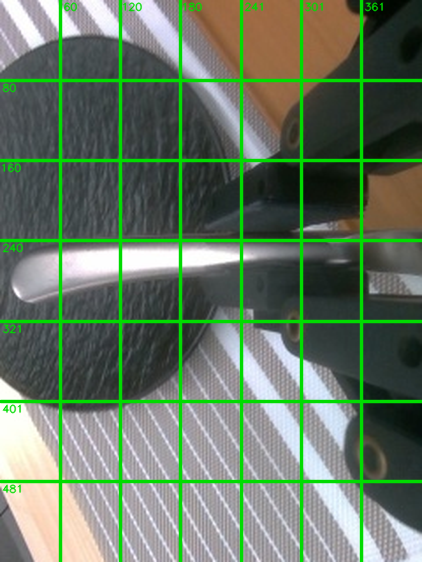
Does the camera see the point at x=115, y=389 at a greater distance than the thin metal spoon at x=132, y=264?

yep

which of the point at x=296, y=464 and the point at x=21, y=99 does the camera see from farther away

the point at x=21, y=99

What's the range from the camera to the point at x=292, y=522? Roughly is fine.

191 mm

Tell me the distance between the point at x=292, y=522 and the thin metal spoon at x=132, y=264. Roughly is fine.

170 mm

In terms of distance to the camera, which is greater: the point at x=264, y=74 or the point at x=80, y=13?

the point at x=80, y=13

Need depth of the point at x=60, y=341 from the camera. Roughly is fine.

230 mm

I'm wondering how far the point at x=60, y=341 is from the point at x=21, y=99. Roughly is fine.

148 mm

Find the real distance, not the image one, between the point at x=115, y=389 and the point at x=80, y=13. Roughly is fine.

225 mm

